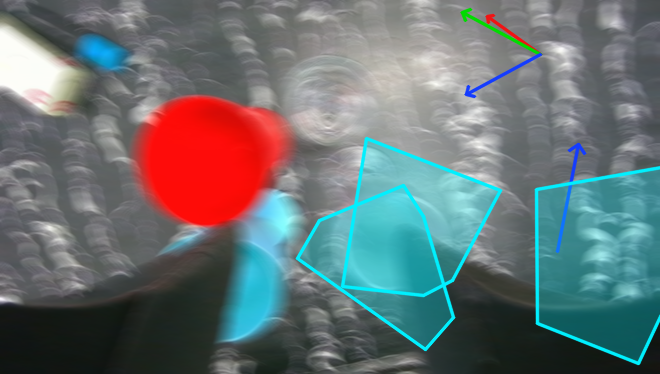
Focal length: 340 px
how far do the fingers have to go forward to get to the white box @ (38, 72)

0.215 metres

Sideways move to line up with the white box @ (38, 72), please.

0.277 metres left

